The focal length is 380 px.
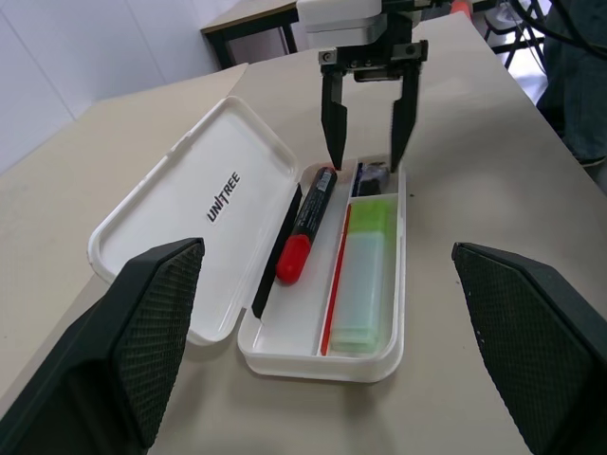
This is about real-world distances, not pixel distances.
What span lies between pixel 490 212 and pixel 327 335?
0.147 m

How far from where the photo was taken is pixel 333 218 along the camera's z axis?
0.294 meters

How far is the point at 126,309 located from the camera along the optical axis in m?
0.065

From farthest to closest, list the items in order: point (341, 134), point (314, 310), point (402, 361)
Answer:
1. point (341, 134)
2. point (314, 310)
3. point (402, 361)

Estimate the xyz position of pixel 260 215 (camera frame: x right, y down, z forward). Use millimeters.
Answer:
(-31, -9, 279)

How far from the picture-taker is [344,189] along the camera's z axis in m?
0.322

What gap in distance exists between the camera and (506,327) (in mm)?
78

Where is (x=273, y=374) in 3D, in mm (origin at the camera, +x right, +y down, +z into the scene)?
(-15, 77, 195)

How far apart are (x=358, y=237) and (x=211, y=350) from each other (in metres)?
0.118

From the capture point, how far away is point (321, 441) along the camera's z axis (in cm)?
16.7

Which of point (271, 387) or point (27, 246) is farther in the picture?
point (27, 246)

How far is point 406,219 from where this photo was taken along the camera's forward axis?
277 millimetres

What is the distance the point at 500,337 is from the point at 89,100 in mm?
1015

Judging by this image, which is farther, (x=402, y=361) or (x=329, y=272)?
(x=329, y=272)

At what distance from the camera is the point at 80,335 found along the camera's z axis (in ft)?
0.201

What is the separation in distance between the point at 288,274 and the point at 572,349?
0.633 ft

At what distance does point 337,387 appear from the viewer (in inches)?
7.33

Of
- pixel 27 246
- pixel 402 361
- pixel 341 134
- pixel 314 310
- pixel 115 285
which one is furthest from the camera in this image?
pixel 27 246

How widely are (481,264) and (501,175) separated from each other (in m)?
0.231

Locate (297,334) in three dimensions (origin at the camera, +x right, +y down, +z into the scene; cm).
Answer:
(-0.3, 6.2, 21.7)

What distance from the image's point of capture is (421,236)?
0.850 feet

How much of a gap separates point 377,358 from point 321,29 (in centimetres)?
17.7

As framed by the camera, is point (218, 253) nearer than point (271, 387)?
No
